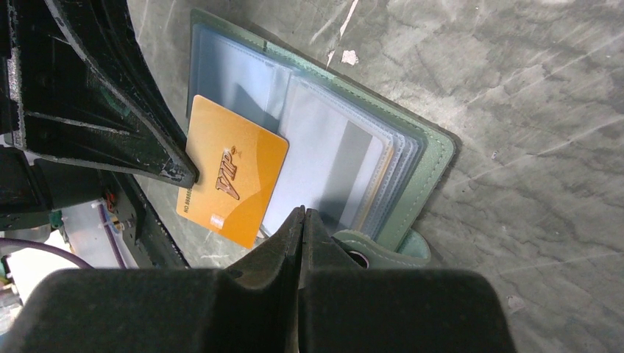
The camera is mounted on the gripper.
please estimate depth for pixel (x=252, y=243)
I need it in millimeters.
197 mm
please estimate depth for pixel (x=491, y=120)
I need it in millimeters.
103 mm
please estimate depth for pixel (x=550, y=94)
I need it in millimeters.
91 mm
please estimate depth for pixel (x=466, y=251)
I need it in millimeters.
119 mm
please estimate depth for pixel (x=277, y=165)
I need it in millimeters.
162 mm
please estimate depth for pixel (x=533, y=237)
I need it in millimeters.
103 mm
